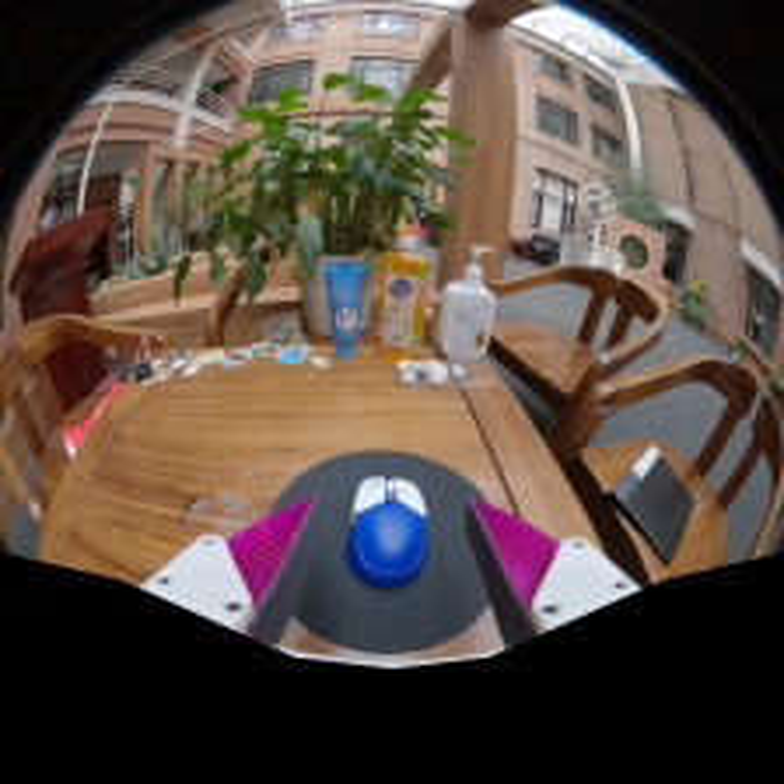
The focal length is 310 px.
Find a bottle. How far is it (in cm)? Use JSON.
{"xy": [404, 274], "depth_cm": 43.6}
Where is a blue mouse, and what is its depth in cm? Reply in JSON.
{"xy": [386, 540], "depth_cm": 20.5}
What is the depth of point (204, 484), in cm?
26.8
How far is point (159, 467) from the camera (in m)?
0.272
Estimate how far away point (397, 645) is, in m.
0.162
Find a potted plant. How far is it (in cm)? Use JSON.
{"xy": [299, 201], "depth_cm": 69.5}
